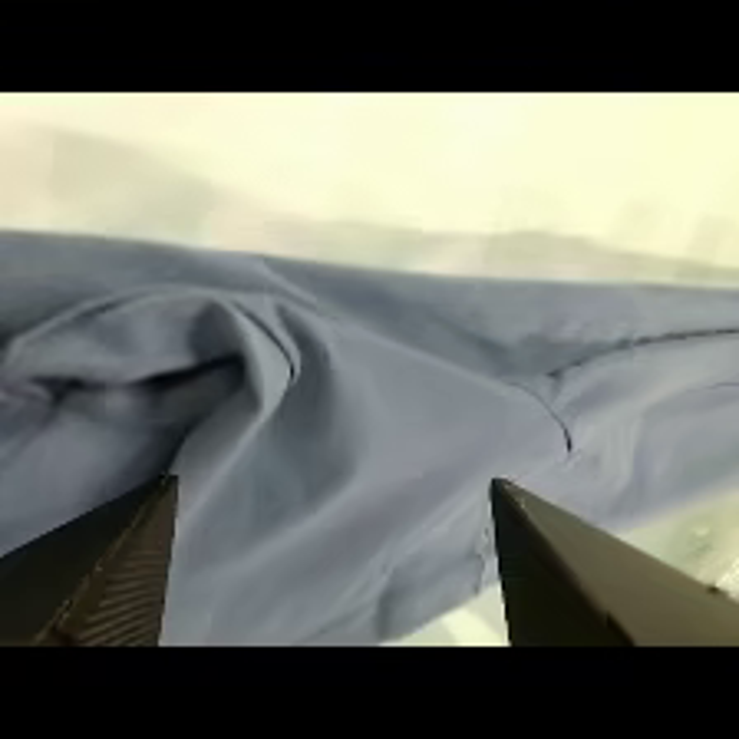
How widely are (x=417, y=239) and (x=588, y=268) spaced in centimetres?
10.7

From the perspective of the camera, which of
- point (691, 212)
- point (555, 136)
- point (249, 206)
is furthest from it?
point (691, 212)

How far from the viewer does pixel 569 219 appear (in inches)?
11.95

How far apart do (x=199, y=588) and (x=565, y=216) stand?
190mm

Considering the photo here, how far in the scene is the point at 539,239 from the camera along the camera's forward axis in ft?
0.971

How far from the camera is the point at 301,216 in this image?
22.0 centimetres

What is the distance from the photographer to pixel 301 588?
291 mm

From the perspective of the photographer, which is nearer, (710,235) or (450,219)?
(450,219)

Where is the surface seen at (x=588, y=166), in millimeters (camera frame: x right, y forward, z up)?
(92, 297, 81)

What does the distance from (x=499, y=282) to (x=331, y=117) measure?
10.5 centimetres

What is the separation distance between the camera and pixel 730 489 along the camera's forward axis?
0.580m

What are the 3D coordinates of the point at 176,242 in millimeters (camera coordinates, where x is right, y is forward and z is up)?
(-42, 200, 35)

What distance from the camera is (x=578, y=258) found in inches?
12.62

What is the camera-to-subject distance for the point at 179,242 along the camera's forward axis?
7.90 inches

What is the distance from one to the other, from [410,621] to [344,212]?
20.4 centimetres

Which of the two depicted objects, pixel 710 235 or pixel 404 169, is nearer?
pixel 404 169

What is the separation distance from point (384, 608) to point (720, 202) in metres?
0.248

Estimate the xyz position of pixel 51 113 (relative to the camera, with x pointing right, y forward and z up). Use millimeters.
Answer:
(-62, 167, 57)

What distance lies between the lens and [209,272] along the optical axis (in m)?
0.208

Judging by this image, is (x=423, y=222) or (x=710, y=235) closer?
(x=423, y=222)

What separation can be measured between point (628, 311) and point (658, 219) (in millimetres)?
43

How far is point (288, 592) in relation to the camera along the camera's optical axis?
28.7cm

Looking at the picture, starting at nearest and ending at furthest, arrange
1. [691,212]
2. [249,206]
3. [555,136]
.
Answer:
[249,206] < [555,136] < [691,212]
